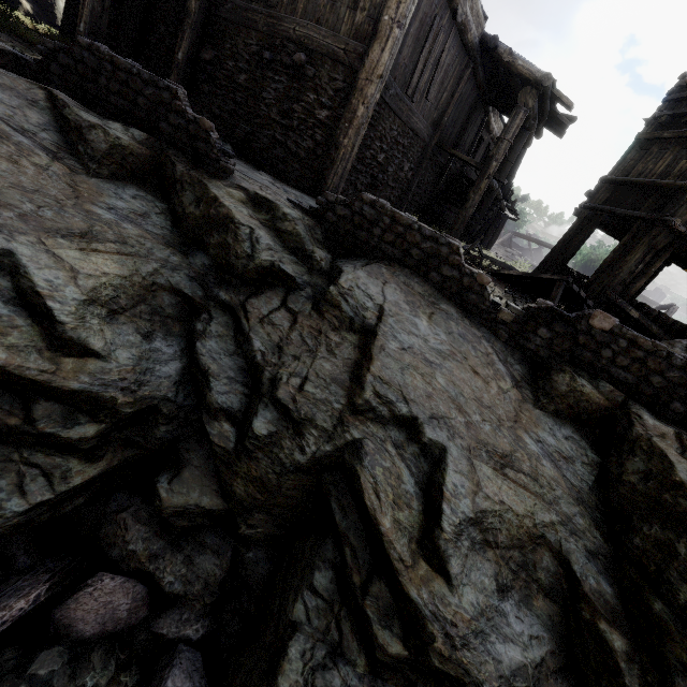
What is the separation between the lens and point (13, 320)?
134 inches

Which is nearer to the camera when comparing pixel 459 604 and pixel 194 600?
pixel 459 604

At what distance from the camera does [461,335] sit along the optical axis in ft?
16.3

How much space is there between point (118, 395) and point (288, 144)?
6.53 m

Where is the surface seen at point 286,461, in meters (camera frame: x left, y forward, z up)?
(0.70, 4.17, -1.43)

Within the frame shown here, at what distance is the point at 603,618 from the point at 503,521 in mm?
1365

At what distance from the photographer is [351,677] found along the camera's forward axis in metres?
3.50

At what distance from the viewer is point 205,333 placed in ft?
16.3

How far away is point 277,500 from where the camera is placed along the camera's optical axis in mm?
4430

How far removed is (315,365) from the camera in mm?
4434

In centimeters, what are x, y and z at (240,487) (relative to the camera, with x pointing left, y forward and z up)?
(131, 440, -185)

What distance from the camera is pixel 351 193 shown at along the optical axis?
8836 mm

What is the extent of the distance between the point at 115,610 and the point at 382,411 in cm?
383

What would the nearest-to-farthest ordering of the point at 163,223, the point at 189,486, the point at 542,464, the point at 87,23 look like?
the point at 542,464 → the point at 189,486 → the point at 163,223 → the point at 87,23

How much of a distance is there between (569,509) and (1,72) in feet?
29.1

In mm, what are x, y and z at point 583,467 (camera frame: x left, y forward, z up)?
(-3077, 4406, -1590)

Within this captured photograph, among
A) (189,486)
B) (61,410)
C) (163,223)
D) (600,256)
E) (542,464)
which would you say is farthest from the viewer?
(600,256)

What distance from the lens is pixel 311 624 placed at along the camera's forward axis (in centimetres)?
378

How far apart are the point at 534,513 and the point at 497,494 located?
53 cm

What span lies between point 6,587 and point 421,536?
14.3 feet

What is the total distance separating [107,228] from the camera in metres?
4.36

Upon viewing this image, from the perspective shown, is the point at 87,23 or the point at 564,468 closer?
the point at 564,468
